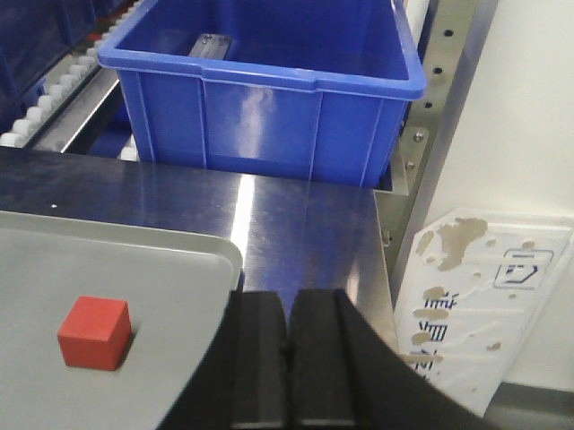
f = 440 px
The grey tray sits 399 mm from the camera.
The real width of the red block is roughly 50 mm.
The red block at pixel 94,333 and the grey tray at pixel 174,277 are 105 mm apart.
